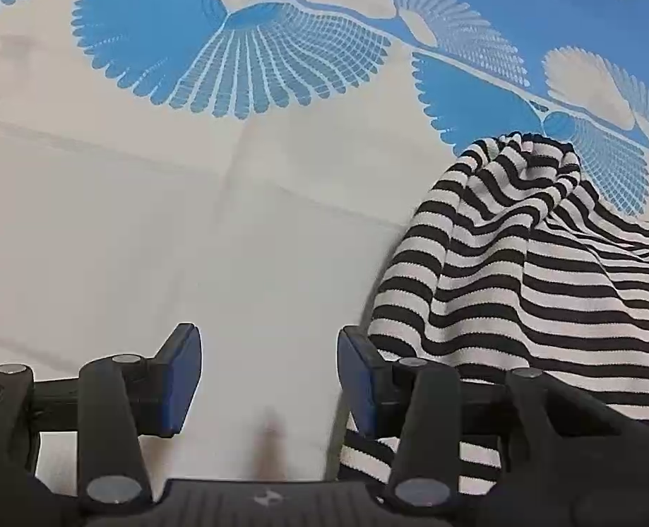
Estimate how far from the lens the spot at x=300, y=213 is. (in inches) Estimated at 12.4in.
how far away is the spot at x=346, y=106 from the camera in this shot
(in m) Around 0.373m.
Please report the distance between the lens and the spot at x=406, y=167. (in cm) I'd say 35.7cm.
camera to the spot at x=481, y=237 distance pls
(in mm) The camera is 297mm from the spot at x=481, y=237.
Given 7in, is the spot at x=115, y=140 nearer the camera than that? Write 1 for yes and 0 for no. 0
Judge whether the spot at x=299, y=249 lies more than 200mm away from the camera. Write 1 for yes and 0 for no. 1
